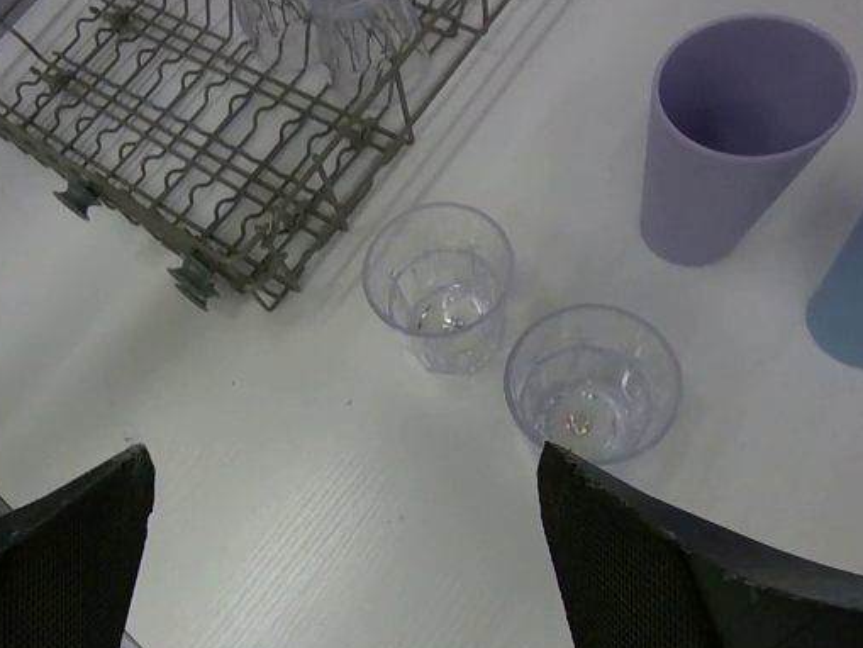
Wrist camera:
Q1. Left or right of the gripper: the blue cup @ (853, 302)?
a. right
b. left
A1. a.

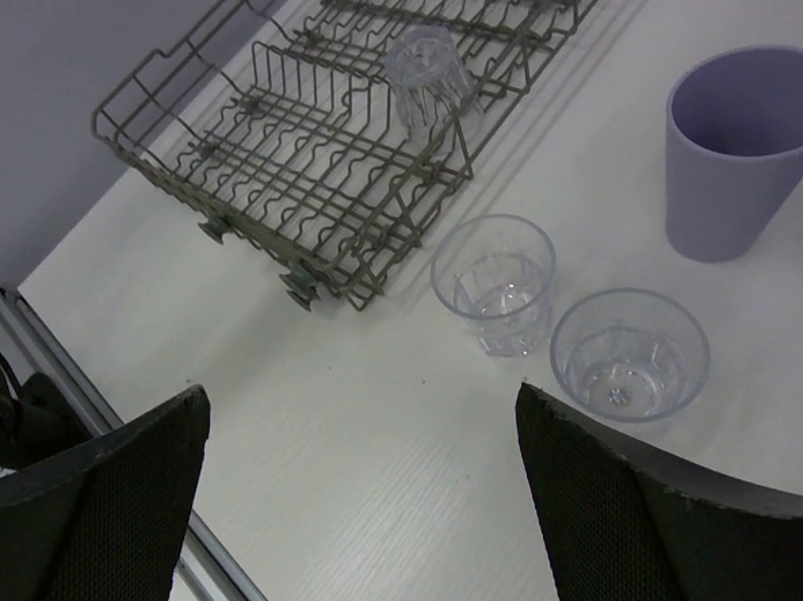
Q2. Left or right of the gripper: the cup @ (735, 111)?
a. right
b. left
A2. a.

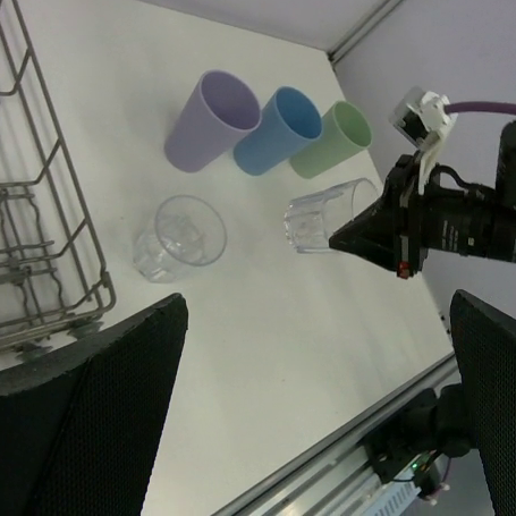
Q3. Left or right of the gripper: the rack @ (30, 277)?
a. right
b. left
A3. b.

